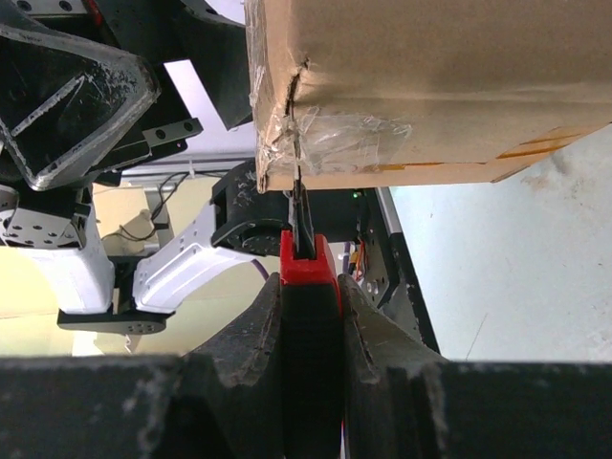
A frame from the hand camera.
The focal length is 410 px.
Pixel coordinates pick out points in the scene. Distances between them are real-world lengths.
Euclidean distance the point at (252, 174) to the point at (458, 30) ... 29.5 centimetres.
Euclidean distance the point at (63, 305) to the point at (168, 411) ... 52.1 centimetres.
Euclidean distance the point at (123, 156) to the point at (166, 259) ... 28.1 centimetres.
